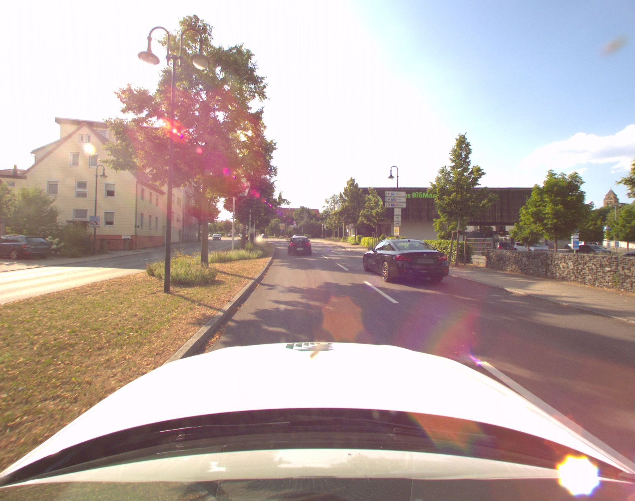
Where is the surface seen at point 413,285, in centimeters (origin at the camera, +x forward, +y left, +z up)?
(865, -280, -102)

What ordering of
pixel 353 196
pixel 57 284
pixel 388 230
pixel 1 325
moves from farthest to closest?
pixel 388 230 → pixel 353 196 → pixel 57 284 → pixel 1 325

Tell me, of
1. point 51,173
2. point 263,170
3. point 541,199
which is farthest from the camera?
point 51,173

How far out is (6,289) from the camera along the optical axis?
799 centimetres

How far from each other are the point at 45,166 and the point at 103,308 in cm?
3114

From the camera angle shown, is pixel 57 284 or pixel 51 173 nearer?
pixel 57 284

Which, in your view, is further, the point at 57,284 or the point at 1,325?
the point at 57,284

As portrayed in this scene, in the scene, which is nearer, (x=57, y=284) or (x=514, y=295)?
(x=514, y=295)

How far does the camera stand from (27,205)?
20.1 metres

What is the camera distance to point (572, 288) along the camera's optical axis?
25.9 ft

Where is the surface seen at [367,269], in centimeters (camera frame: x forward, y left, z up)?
(1178, -198, -74)

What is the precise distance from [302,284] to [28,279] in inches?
398

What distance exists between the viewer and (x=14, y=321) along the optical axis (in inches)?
176

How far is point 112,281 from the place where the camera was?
27.9ft

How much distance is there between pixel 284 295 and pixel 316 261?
9042 mm

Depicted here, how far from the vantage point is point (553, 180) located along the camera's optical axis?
17.7m

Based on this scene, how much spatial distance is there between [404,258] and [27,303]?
29.3ft

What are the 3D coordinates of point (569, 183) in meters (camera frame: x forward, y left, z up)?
(17.35, -14.76, 3.92)

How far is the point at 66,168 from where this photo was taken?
26193mm

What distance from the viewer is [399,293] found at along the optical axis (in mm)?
7572

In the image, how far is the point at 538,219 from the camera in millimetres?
18491

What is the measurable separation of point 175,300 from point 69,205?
29.5 m

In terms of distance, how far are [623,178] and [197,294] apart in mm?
9765
